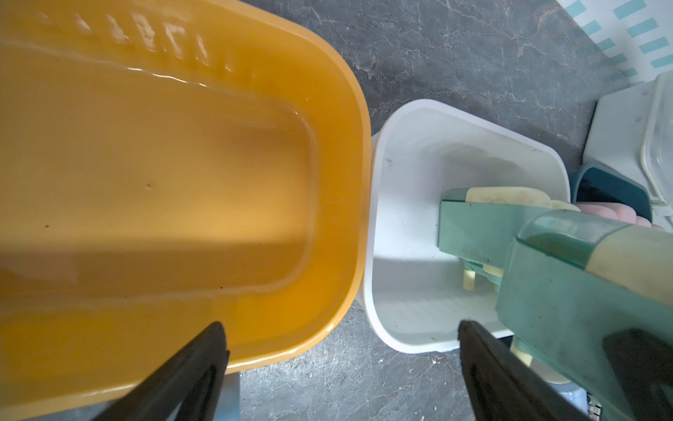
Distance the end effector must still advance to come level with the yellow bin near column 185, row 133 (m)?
0.094m
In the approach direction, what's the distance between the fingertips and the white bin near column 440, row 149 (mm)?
171mm
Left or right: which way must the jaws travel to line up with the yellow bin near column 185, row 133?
Left
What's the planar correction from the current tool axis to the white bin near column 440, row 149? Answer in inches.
Right: 4.0in, up: 1.1in
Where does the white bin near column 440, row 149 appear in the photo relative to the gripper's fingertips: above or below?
Above
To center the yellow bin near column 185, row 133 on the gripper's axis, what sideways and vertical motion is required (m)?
Left: 0.100m, up: 0.057m
